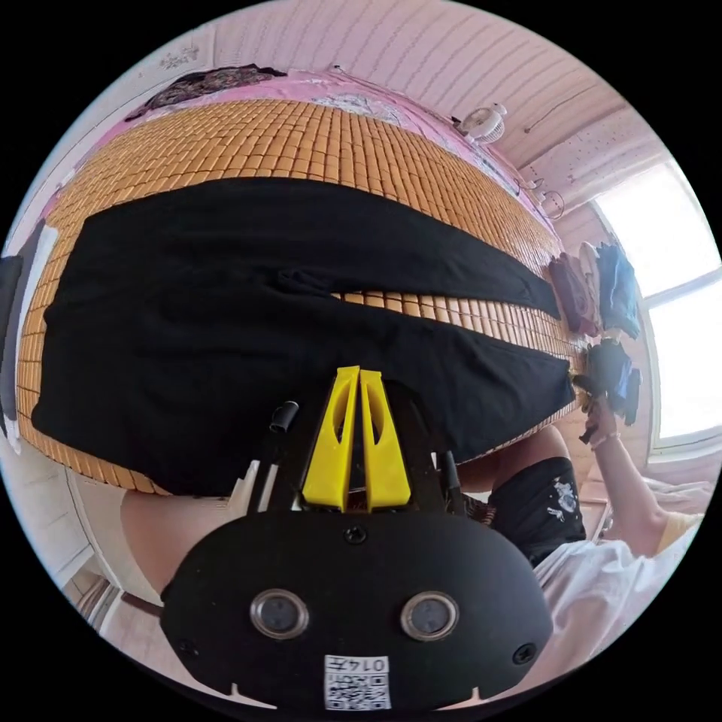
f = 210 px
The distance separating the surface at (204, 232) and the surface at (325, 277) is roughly 14.6 centimetres.
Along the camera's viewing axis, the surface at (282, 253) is 19.1 centimetres out.
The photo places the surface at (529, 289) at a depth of 39.9 centimetres.
